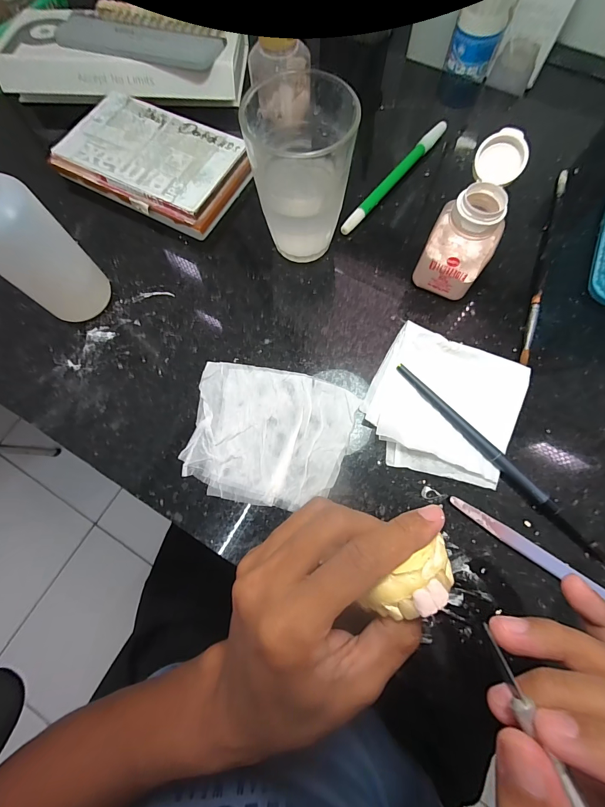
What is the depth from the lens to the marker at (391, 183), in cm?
28.6
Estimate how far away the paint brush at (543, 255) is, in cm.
26.0
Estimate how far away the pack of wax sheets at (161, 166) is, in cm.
28.5
